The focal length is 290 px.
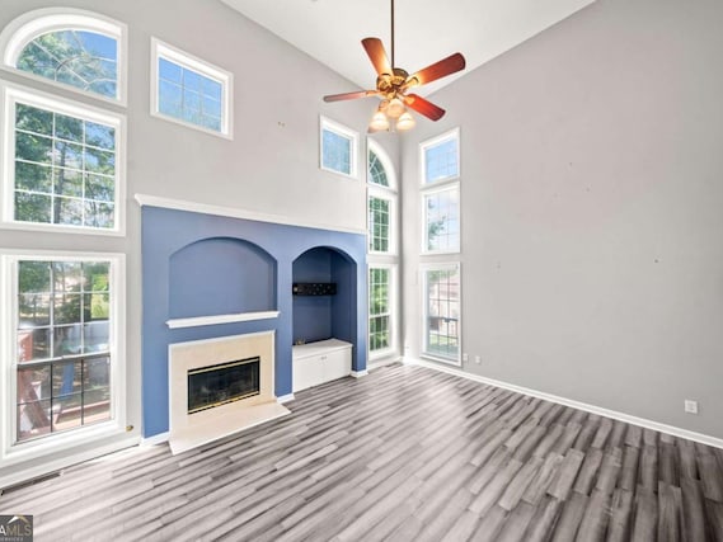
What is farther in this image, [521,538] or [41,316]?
[41,316]

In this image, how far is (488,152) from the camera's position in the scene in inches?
196

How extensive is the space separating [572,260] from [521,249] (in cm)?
69

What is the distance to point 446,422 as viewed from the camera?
3.66 m

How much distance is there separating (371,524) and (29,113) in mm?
4729

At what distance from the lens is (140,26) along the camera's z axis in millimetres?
3287

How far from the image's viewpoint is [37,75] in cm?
272

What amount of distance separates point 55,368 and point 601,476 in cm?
533

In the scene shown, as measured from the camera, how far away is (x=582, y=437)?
3.34m

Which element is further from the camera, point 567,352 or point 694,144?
point 567,352

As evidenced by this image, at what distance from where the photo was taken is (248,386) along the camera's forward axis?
403cm

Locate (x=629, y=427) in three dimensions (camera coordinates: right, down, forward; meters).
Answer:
(3.24, 1.89, 3.55)

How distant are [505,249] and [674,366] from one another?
7.80 ft

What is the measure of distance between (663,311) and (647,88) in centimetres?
269

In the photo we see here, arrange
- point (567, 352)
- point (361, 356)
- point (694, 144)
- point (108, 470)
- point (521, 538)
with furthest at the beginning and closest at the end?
point (361, 356) → point (567, 352) → point (694, 144) → point (108, 470) → point (521, 538)

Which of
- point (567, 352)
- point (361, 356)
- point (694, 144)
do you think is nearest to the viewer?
point (694, 144)

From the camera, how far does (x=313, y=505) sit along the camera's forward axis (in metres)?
2.32

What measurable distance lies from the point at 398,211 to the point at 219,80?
3.89 m

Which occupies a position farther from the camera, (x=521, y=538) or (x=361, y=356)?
(x=361, y=356)

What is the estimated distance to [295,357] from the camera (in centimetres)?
460

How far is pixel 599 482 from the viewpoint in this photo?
2591 millimetres

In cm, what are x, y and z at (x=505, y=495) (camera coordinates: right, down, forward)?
(119, 187, 243)

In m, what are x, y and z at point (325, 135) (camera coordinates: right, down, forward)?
(-0.64, -2.44, 5.20)
